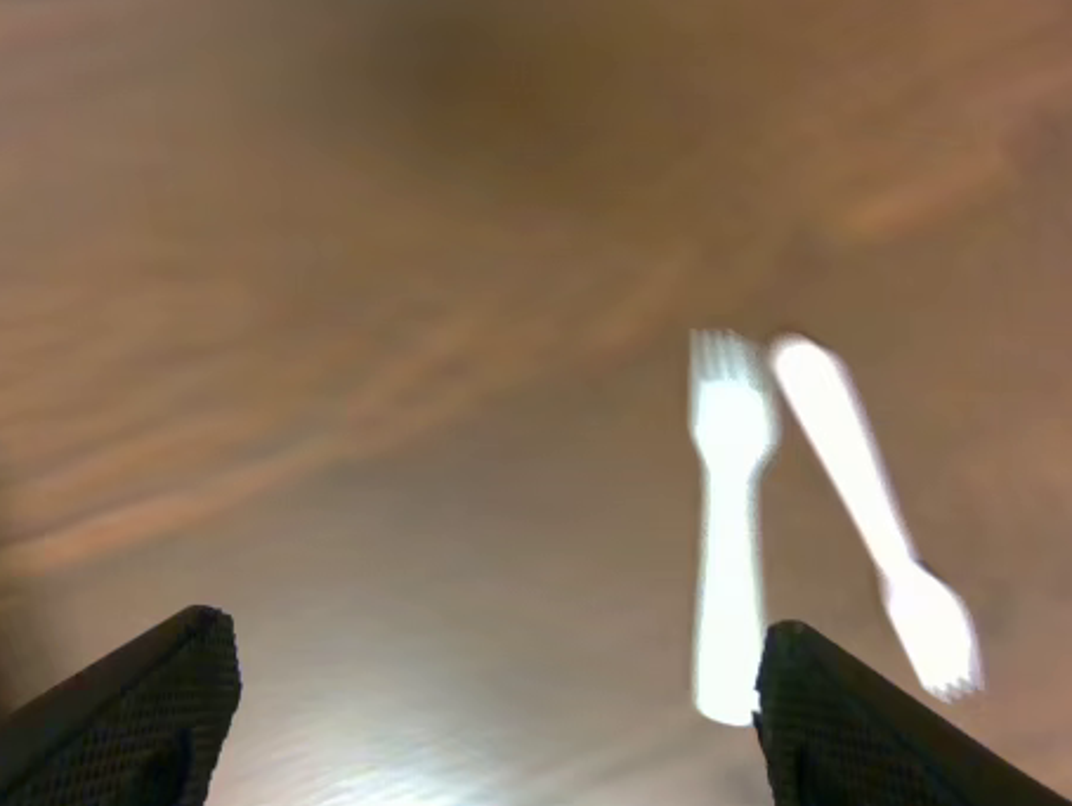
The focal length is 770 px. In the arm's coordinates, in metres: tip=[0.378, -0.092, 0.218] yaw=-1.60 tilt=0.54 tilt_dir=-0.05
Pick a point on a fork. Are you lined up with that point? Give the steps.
Fork: pixel (737, 431)
Going straight down, the gripper lands at: (487, 539)
Gap right in the picture ≈ 0.106 m
Gap up in the picture ≈ 0.046 m
Picture right, in the arm's axes = (cos(yaw), sin(yaw)) = (cos(-1.60), sin(-1.60)) = (-0.029, -1.000)
Picture up, in the arm's axes = (-sin(yaw), cos(yaw)) = (1.000, -0.029)
Move = gap right × picture right + gap up × picture up = 0.106 × (-0.029, -1.000) + 0.046 × (1.000, -0.029) = (0.043, -0.107) m
New position = tip + move = (0.378, -0.092) + (0.043, -0.107) = (0.421, -0.199) m
Length of the move = √(0.043² + (-0.107)²) = 0.115 m
Lined up (within 0.02 m)? 0.115 ≥ 0.02, so no
